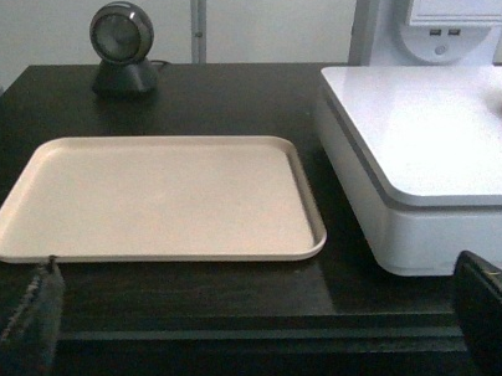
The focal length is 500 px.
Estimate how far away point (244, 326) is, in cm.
38.2
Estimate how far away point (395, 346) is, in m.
0.39
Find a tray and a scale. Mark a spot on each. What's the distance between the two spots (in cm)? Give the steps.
Tray: pixel (91, 197), depth ≈ 51.5 cm
Scale: pixel (428, 4), depth ≈ 59.9 cm
Offset in the image plane ≈ 44.8 cm
Depth offset = 59.9 - 51.5 = 8.4 cm
Distance = √(offset in the image plane² + depth offset²) = √(44.8² + 8.4²) = 45.6 cm
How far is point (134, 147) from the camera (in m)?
0.61
